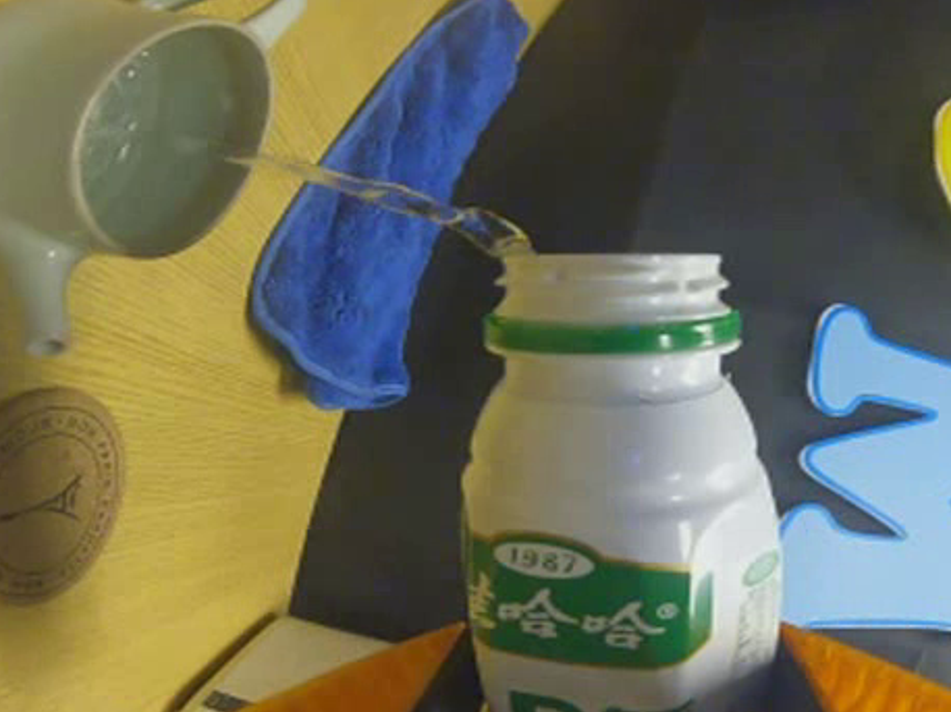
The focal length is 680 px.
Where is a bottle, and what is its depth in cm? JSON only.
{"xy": [623, 584], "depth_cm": 10.2}
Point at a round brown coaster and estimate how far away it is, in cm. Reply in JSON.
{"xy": [34, 476], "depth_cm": 19.1}
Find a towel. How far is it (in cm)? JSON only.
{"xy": [347, 252], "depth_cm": 36.2}
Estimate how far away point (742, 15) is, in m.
0.679
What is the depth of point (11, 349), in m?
0.166
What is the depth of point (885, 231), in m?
0.592
